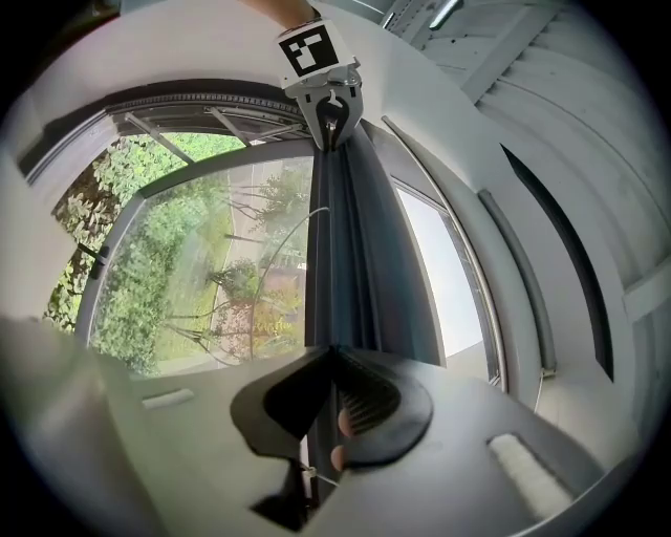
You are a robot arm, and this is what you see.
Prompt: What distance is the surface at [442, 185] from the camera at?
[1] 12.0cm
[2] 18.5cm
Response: 2

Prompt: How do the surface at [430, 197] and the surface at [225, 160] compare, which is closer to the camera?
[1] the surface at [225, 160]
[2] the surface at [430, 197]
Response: 1

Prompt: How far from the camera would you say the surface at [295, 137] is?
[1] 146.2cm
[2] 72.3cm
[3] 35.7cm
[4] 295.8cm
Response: 3

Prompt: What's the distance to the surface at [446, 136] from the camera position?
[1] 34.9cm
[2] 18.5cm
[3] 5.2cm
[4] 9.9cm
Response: 1

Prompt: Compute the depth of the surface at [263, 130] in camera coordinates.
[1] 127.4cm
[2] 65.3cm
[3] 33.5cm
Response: 3

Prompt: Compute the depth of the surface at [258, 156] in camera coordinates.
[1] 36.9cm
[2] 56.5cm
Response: 1

